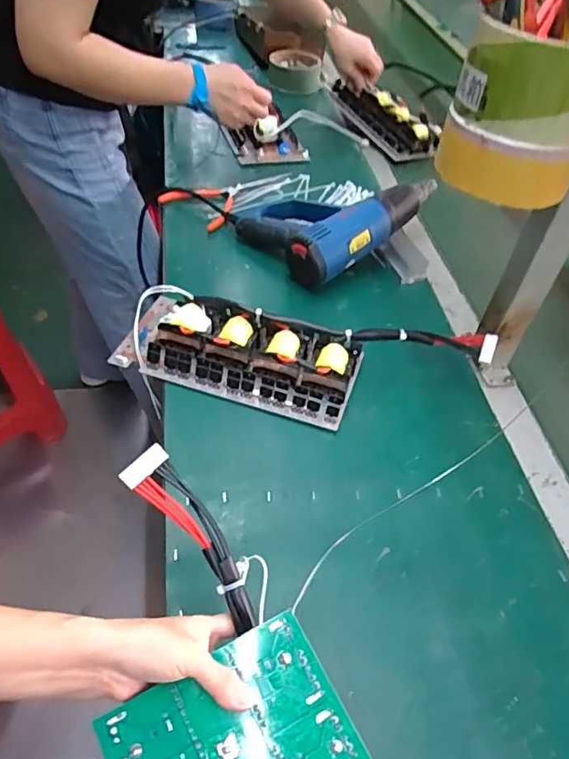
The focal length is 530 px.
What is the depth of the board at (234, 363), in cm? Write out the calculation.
Edge pixels: (129, 333), (351, 391)
Physical size ≈ 28.2 cm
Size in pixels = sqrt((351 - 129)^2 + (391 - 333)^2) = 229 px
Depth = focal length * physical size / size in pixels = 530 * 28.2 / 229 = 65.3 cm
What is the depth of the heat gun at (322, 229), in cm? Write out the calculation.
Edge pixels: (236, 217), (433, 190)
Physical size ≈ 31.4 cm
Size in pixels = sqrt((433 - 236)^2 + (217 - 190)^2) = 199 px
Depth = focal length * physical size / size in pixels = 530 * 31.4 / 199 = 83.6 cm
